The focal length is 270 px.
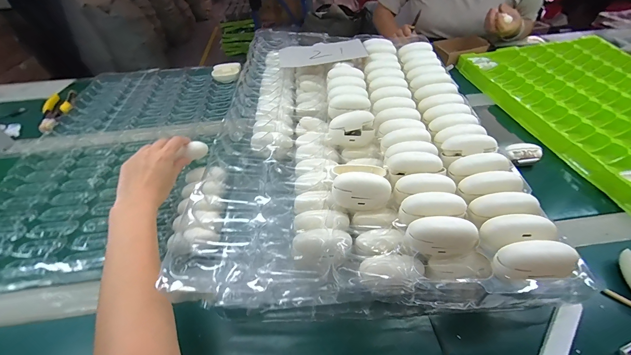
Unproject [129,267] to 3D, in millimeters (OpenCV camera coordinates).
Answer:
(-178, 86, 257)

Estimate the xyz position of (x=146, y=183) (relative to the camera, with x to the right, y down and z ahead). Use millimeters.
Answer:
(-213, 7, 340)

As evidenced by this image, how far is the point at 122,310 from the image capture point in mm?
227

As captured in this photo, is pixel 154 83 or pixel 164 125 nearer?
pixel 164 125

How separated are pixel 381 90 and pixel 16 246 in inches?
23.84

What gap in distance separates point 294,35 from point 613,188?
0.649m

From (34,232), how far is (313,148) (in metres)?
0.445

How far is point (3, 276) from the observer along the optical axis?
356 millimetres

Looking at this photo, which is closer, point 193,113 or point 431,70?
point 431,70

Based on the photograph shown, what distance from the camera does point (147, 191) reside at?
13.31 inches

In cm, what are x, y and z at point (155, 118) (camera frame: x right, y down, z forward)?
(-35.8, -13.2, 60.2)

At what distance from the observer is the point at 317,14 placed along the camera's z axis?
184.8 cm

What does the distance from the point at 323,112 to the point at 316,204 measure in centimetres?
21.0

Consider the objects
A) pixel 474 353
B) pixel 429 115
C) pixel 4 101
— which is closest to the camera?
pixel 474 353

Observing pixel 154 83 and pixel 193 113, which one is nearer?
pixel 193 113

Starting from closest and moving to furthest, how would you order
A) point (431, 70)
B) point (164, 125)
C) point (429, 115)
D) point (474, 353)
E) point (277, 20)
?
1. point (474, 353)
2. point (429, 115)
3. point (431, 70)
4. point (164, 125)
5. point (277, 20)

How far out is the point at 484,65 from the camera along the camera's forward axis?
2.221 ft

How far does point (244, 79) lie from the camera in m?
0.501

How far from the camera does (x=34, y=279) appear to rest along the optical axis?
1.159 ft

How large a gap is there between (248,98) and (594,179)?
587mm

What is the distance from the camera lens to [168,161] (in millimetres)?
370

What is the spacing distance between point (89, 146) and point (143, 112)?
13.4 cm

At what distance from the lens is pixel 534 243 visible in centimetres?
24.3
